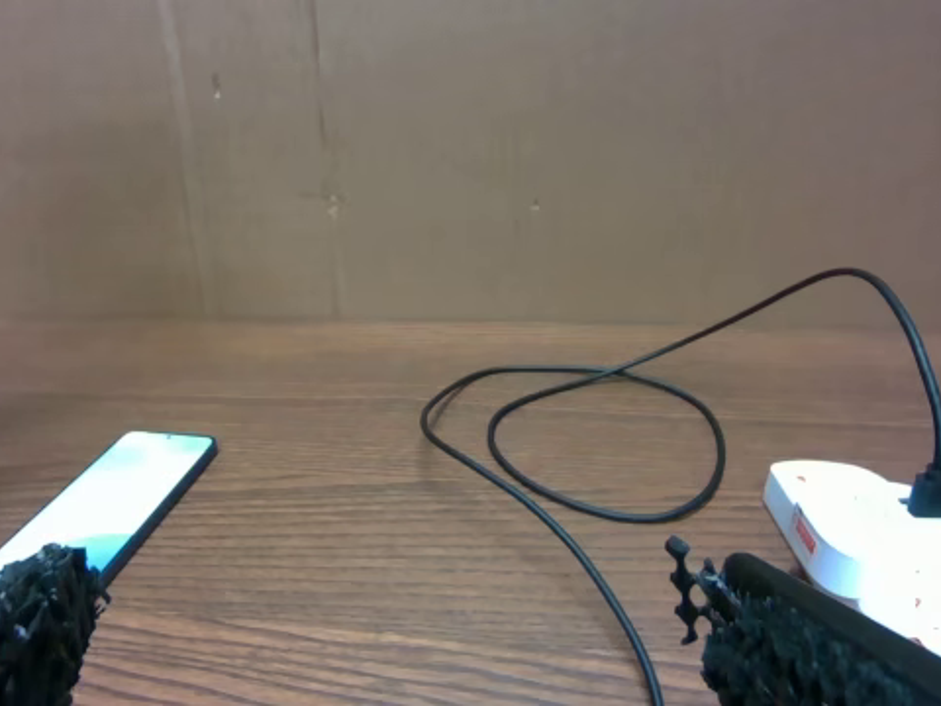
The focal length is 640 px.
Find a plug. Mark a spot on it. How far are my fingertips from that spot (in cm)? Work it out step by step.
Where the fingertips would meet: at (407, 584), depth ≈ 9.5 cm
Plug: at (930, 501), depth ≈ 27.4 cm
Forward = object depth − fingertip depth = 27.4 − 9.5 = 17.9 cm
Right of the fingertips ≈ 22.7 cm
Down from the fingertips ≈ 3.1 cm
Straight-line distance = √(forward² + right² + down²) = √(17.9² + 22.7² + 3.1²) = 29.1 cm
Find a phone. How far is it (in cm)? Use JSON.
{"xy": [114, 503], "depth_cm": 38.8}
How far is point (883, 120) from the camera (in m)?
0.506
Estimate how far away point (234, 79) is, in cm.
57.0
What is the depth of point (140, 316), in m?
0.686
